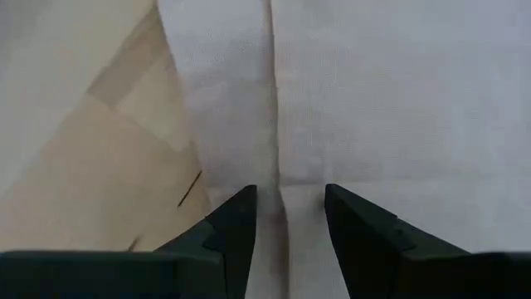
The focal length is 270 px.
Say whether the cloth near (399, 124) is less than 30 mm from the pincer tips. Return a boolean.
False

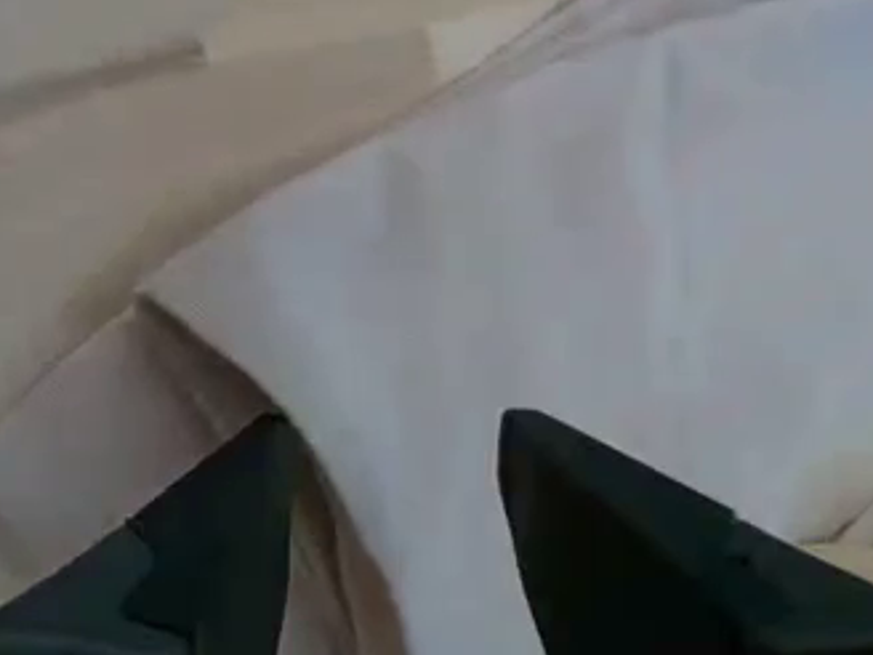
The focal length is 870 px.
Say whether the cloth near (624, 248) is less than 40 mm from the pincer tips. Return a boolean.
False

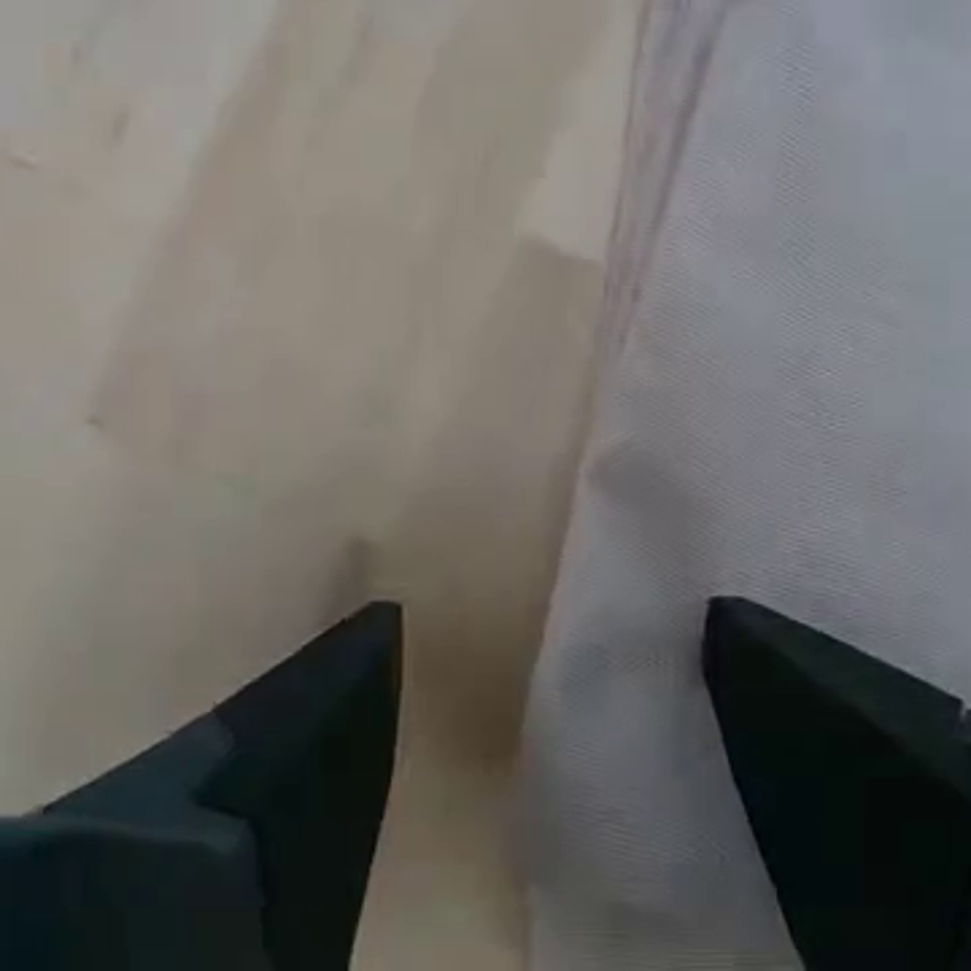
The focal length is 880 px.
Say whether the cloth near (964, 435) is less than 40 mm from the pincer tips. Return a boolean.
False

